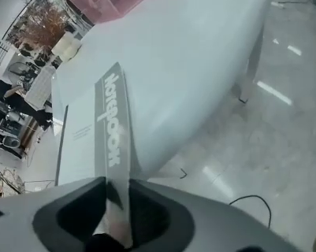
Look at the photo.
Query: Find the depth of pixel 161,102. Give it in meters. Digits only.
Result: 0.118
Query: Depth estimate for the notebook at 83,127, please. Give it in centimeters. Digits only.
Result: 14.8
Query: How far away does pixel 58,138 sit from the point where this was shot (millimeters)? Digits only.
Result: 166
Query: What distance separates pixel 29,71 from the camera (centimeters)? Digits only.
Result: 139.8
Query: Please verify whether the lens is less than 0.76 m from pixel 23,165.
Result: No
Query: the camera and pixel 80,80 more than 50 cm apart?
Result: No
